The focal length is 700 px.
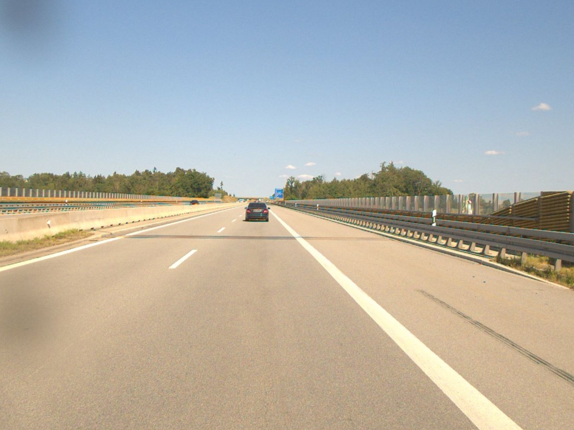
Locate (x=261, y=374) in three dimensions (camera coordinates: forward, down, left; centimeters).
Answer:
(626, 135, 23)

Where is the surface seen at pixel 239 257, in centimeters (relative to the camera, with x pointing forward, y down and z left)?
(1912, 110, 129)

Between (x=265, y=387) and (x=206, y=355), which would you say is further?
(x=206, y=355)

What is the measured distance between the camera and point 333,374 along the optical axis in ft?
20.6

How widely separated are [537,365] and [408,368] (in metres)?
1.32

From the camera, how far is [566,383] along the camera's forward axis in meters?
5.98

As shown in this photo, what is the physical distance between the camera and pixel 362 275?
14.8 meters

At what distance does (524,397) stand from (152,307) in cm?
584

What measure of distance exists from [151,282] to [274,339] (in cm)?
584

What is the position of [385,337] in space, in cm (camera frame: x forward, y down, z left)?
(802, 134, -112)

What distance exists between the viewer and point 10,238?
68.8ft

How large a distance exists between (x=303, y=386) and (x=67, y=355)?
2.47 meters

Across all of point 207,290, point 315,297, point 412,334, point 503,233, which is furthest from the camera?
point 503,233

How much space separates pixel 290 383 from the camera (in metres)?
5.95

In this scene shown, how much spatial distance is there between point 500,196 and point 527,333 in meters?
15.7

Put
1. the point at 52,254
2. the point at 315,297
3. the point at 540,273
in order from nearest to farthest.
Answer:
the point at 315,297
the point at 540,273
the point at 52,254

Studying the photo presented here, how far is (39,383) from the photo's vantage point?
5.89 metres

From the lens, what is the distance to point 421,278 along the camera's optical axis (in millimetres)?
14221

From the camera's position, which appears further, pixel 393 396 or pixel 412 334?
pixel 412 334

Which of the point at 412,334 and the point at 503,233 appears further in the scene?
the point at 503,233

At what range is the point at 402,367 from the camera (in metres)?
6.62

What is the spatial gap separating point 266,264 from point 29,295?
22.8 ft

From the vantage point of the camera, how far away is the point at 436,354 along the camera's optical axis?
7.15 metres
